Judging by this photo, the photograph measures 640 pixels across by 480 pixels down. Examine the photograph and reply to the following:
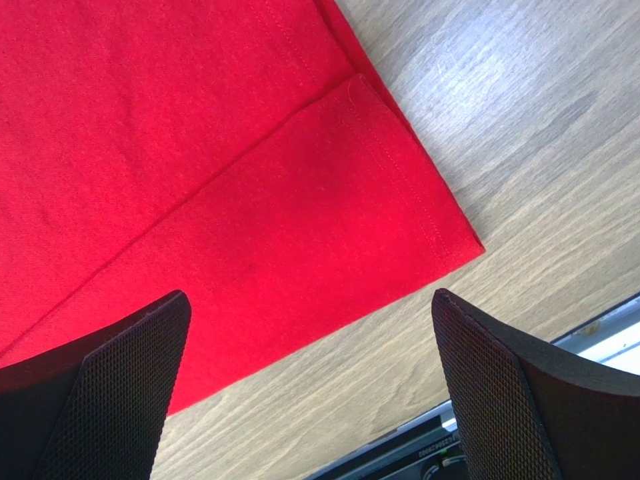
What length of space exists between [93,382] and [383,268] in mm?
174

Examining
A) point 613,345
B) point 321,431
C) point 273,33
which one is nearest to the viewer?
point 273,33

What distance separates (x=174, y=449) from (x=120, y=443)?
0.931ft

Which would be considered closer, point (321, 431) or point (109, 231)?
point (109, 231)

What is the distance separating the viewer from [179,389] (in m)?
0.305

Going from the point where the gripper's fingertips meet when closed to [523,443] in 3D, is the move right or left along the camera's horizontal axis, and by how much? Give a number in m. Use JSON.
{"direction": "right", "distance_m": 0.042}

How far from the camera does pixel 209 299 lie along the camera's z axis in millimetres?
264

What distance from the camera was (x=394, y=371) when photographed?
0.959 ft

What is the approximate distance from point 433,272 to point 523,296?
6.6 centimetres

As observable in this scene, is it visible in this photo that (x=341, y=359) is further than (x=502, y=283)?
Yes

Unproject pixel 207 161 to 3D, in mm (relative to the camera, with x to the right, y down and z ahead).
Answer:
(-57, -40, 221)

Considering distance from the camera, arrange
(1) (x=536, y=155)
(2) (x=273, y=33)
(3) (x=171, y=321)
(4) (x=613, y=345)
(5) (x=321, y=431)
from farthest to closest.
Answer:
1. (5) (x=321, y=431)
2. (4) (x=613, y=345)
3. (1) (x=536, y=155)
4. (2) (x=273, y=33)
5. (3) (x=171, y=321)

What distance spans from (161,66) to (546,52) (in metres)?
0.171

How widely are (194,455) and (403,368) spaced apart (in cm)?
19.0

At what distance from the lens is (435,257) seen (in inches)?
9.01

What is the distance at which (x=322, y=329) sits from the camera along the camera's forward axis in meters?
0.265

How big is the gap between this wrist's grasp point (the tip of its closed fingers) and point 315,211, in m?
0.089

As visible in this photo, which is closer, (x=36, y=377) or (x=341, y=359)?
(x=36, y=377)

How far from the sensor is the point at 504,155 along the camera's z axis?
0.697 ft

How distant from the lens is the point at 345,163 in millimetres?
213

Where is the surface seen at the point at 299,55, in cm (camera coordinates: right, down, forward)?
(-0.9, -8.2, 19.2)

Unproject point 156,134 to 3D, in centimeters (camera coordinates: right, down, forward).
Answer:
(-8.0, -5.2, 21.4)

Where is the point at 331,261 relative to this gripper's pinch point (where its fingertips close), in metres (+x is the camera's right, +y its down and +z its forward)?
(0.010, -0.009, 0.096)

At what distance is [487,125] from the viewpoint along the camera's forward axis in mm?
205

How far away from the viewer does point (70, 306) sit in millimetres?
272

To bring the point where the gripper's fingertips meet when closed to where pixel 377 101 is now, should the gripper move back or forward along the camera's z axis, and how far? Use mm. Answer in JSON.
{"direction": "forward", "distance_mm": 43}

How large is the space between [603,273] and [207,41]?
0.796ft
